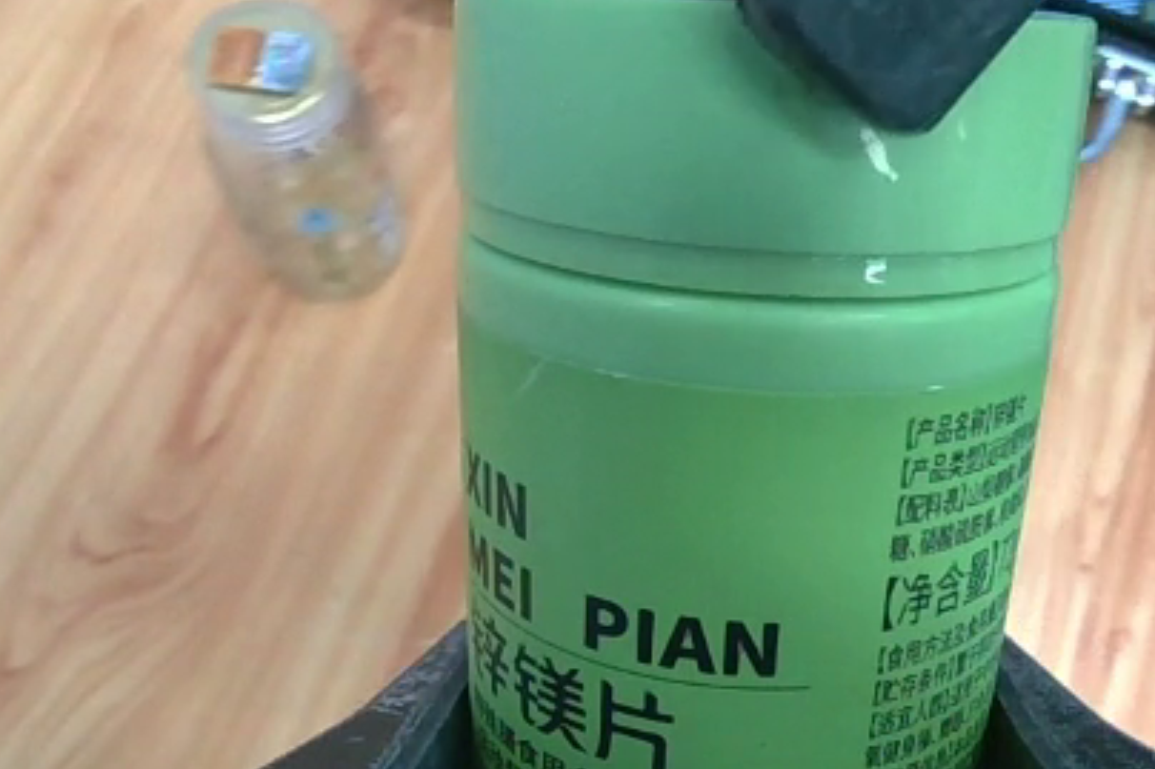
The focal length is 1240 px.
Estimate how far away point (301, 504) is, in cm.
38.9
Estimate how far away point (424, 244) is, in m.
0.423
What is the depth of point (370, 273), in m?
0.404
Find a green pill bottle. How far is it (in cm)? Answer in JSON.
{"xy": [759, 275], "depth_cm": 8.2}
